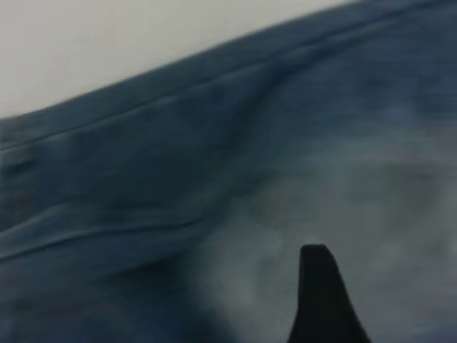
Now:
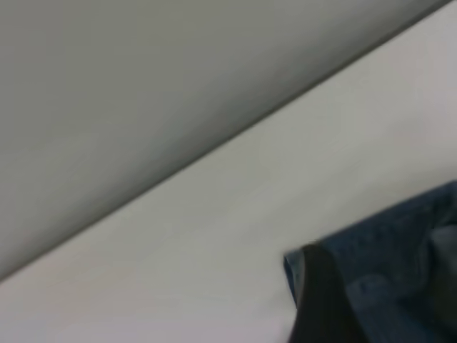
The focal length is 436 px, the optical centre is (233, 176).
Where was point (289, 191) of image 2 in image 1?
out of view
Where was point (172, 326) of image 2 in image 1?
out of view
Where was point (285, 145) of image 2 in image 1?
out of view
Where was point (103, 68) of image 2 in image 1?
out of view
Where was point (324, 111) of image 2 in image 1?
out of view
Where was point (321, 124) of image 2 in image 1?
out of view
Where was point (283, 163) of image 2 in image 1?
out of view
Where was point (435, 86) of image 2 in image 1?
out of view
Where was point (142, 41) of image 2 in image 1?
out of view
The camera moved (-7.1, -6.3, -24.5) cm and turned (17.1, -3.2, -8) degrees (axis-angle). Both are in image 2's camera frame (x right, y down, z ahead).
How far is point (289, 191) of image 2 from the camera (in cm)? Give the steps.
Match in image 1: out of view, so can't triangulate
Depth ≈ 40.5 cm
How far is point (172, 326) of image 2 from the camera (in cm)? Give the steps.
Match in image 1: out of view, so can't triangulate
Depth ≈ 42.3 cm
